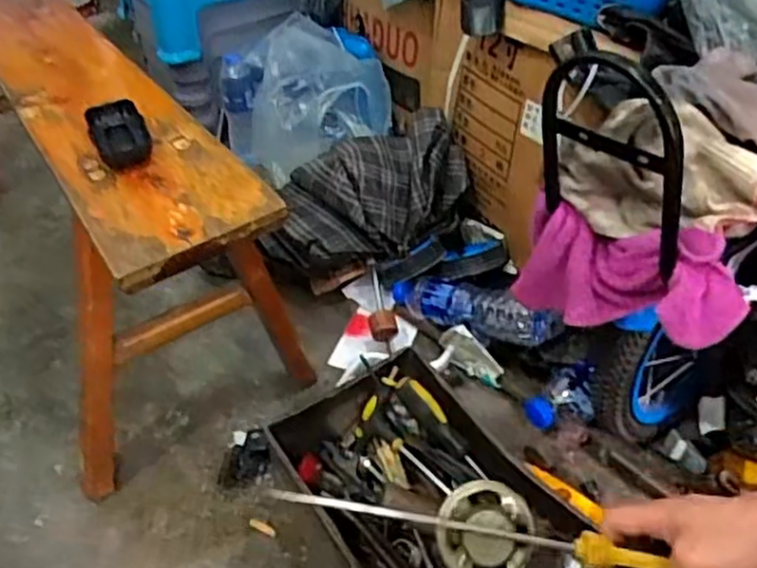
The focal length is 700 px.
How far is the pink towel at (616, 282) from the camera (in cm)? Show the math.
Endpoints: (525, 262), (749, 310)
Physical size ≈ 20.7 cm
Apparent size = sqrt((749 - 525)^2 + (310 - 262)^2) = 229 px
Distance from the camera = focal length * physical size / apparent size = 700 * 20.7 / 229 = 63.3 cm
